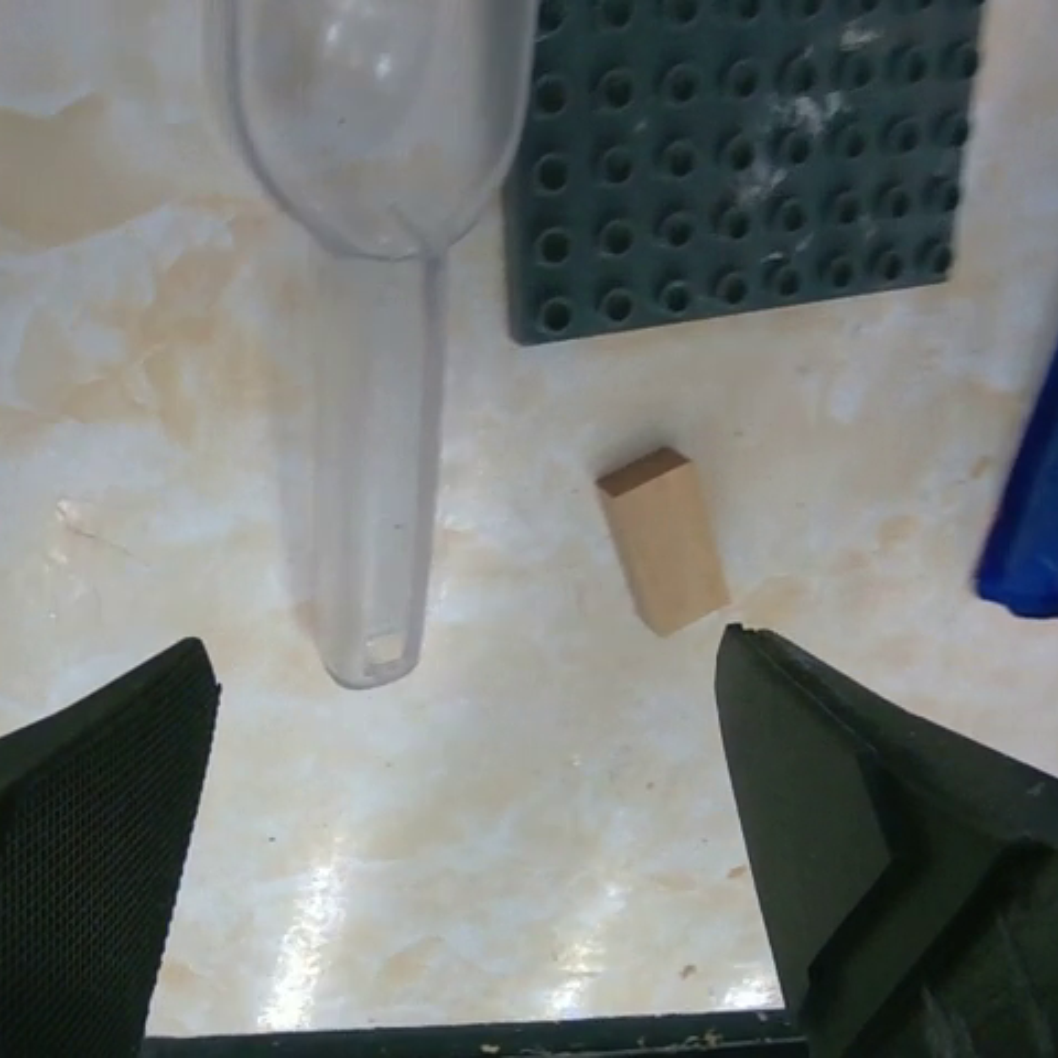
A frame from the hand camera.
Q: Does the width of the small tan block at (x=651, y=501) exceed 67 millimetres?
A. No
B. Yes
A: A
Q: Measure the straight-line distance from the small tan block at (x=651, y=501) to the translucent plastic scoop at (x=373, y=87).
A. 202 millimetres
B. 124 millimetres
A: B
Q: Which is nearer to us in this shot, the small tan block at (x=651, y=501) or the translucent plastic scoop at (x=373, y=87)?
A. the small tan block
B. the translucent plastic scoop
A: B
